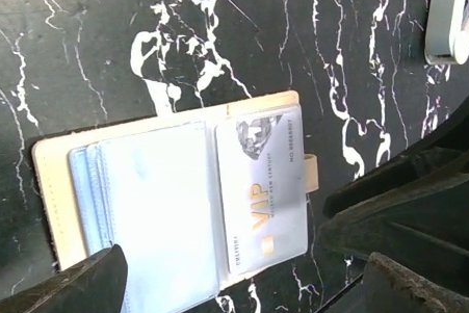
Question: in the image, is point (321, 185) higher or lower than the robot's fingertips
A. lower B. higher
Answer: B

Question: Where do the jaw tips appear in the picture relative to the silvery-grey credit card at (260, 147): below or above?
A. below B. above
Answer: A

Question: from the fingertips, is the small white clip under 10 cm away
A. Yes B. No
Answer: B

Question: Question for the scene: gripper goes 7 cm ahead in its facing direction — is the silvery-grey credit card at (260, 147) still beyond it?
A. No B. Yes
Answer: B

